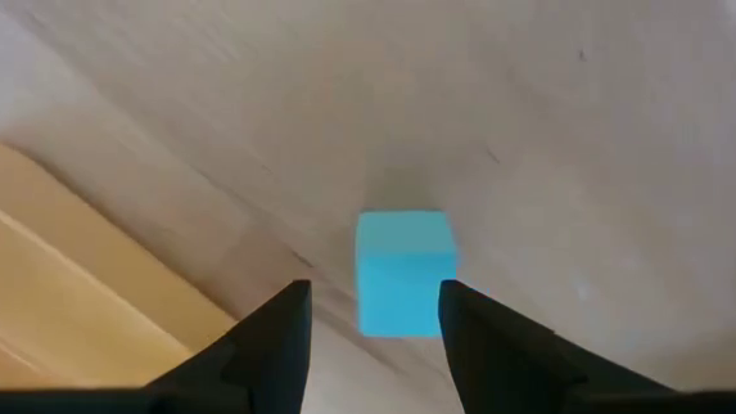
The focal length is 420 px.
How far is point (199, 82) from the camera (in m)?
0.13
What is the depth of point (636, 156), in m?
0.13
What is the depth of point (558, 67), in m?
0.12
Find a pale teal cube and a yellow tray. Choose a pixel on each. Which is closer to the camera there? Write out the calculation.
Pale teal cube: at (405, 273), depth ≈ 11.6 cm
Yellow tray: at (48, 296), depth ≈ 16.8 cm
Depths: 11.6 < 16.8
Answer: pale teal cube
